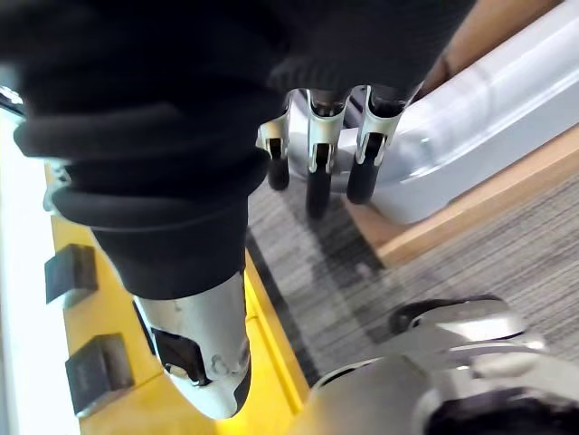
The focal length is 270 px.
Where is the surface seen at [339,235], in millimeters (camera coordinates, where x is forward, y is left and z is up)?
(643, -135, -14)

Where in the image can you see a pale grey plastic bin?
(489, 136)

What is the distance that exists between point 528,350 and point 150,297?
19.9 cm

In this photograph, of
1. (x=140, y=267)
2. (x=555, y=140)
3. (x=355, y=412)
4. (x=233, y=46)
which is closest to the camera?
(x=233, y=46)

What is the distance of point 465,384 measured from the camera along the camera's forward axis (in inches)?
5.36

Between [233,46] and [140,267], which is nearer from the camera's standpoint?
[233,46]

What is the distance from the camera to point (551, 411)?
4.84 inches

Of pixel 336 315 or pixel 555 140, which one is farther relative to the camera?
pixel 336 315

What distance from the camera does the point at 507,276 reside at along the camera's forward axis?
49.1 centimetres

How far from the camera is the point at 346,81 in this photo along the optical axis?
0.070 m

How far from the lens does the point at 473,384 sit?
0.136 m

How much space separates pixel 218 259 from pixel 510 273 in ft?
1.973

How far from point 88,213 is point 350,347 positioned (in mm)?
612

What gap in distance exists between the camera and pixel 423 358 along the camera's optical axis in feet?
0.506

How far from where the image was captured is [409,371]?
0.144 metres

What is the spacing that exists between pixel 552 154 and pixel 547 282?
249 millimetres

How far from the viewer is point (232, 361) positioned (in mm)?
105

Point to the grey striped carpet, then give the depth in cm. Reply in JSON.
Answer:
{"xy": [326, 272], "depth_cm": 63.6}

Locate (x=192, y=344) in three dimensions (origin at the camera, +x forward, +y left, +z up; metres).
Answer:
(0.094, 0.031, -0.040)
